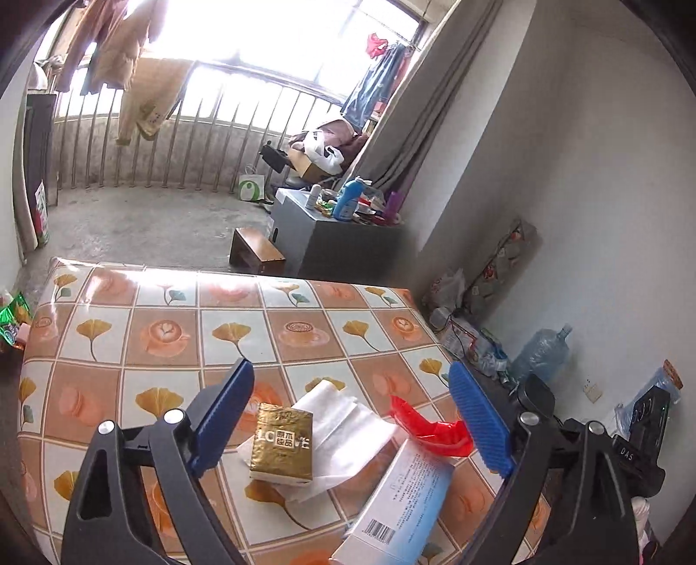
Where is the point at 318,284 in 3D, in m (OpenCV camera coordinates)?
(-0.054, -0.016, 0.484)

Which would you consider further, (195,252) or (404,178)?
(404,178)

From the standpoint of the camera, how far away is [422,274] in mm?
1481

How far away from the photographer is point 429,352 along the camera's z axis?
44.2cm

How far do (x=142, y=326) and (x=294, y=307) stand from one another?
0.227 meters

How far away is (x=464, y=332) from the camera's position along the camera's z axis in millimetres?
1340

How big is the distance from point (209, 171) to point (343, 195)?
4.769 feet

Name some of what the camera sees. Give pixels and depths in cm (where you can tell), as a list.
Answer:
- brown box (255, 252): 105.7 cm
- gold box (281, 441): 20.2 cm
- grey cabinet (331, 235): 105.7 cm
- water jug (542, 354)
- red wrapper (429, 428): 25.0 cm
- patterned table (174, 330): 27.8 cm

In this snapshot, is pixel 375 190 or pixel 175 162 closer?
pixel 375 190

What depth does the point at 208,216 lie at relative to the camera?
1.539 metres

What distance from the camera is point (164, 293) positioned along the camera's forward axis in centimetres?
31.5

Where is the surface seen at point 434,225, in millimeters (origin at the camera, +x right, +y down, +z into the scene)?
(440, -347, 1293)

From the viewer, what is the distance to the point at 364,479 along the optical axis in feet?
0.747

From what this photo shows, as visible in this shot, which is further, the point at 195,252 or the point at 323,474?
the point at 195,252

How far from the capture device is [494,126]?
1.005 metres

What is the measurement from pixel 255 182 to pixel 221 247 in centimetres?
91.0

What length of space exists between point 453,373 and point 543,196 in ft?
5.837

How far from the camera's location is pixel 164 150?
145.5 centimetres
